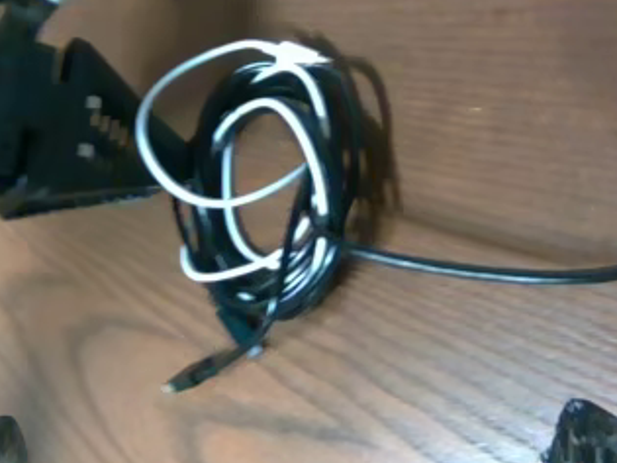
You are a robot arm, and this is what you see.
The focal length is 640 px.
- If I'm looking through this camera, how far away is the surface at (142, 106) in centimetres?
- Depth: 27.5 centimeters.
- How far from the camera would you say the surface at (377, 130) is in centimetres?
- The camera is 25.4 centimeters from the surface at (377, 130).
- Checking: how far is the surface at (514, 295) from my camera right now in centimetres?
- The camera is 21.0 centimeters from the surface at (514, 295).
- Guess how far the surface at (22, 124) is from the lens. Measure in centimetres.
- 22.8 centimeters or so.
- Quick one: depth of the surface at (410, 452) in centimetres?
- Looks like 22.4 centimeters.
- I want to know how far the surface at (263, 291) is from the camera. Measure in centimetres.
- Approximately 26.7 centimeters.
